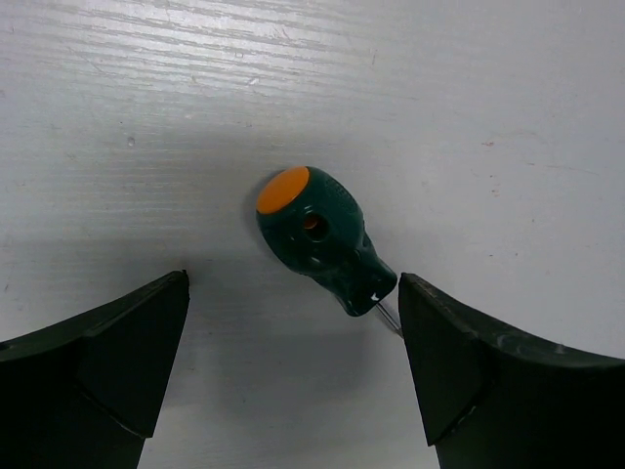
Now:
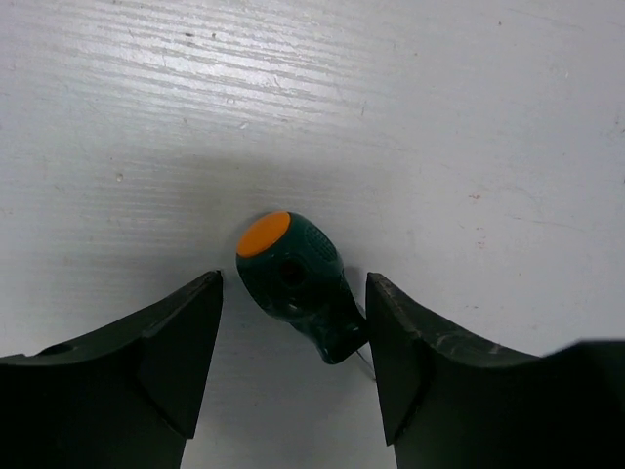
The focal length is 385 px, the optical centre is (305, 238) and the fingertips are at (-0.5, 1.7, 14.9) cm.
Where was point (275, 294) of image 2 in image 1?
[298, 248]
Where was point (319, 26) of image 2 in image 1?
out of view
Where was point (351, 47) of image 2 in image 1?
out of view
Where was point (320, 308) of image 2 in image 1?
[344, 260]
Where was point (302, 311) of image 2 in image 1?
[325, 264]
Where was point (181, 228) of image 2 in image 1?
[196, 190]
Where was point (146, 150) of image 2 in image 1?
[156, 112]
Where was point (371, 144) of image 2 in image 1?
[383, 94]
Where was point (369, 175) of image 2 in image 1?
[382, 127]
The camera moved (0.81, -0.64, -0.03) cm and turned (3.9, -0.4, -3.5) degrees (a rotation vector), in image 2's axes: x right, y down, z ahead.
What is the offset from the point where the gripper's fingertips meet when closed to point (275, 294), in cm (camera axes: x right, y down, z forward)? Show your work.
Match in image 1: (298, 248)
Lens distortion: small
Without the rotation = (298, 248) rotated by (-3.9, 0.4, 3.5) degrees = (299, 274)
Parallax in x = 299 − 275 = 24 px
Pixels from centre = 299 − 305 = -6 px
Depth = (focal length × move right − pixels from centre × move ahead) / parallax = (385 × 0.81 − (-6) × (-0.03)) / 24 = (311.85 − 0.18) / 24 = 311.67 / 24 = 13.0 cm
Right of the camera = (x − centre x) × depth / focal length = (275 − 305) × 13.0 / 385 = -1.0 cm
Down from the camera = (y − centre y) × depth / focal length = (294 − 238) × 13.0 / 385 = 1.9 cm
From the fingertips = (right, down, depth) − fingertips = (-1.0, 1.9, 13.0) − (-0.5, 1.7, 14.9) = (-0.5, 0.2, -1.9) cm
If I closed now, would that point be between the fingertips? maybe
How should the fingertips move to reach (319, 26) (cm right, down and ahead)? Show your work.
Match in image 1: out of view, so can't triangulate
Estimated depth ≈ 13.6 cm
Right of the camera = (x − centre x) × depth / focal length = (319 − 305) × 13.6 / 385 = 0.5 cm
Down from the camera = (y − centre y) × depth / focal length = (26 − 238) × 13.6 / 385 = -7.5 cm
From the fingertips = (right, down, depth) − fingertips = (0.5, -7.5, 13.6) − (-0.5, 1.7, 14.9) = (1.0, -9.2, -1.3) cm
If I closed now, would that point be between the fingertips? no
